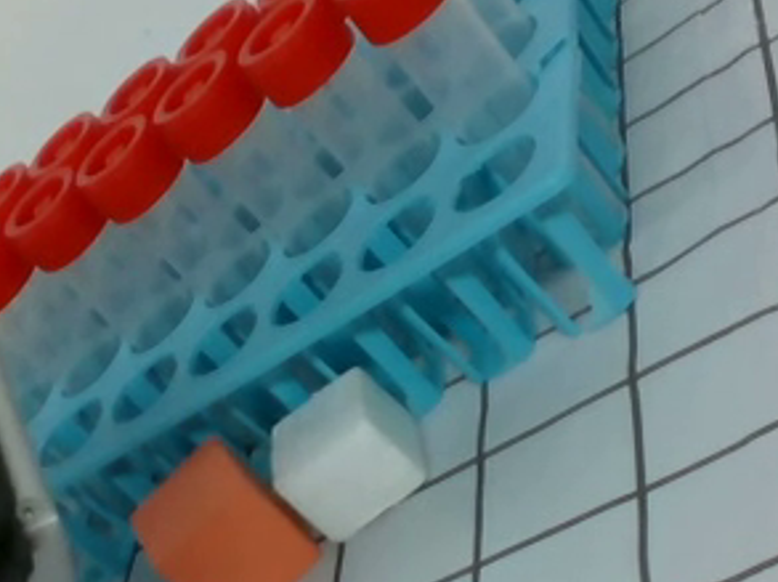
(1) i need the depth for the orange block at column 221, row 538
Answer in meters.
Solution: 0.433 m
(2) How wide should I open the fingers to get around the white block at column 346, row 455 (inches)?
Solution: 1.6 in
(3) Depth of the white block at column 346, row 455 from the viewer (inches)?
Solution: 16.7 in
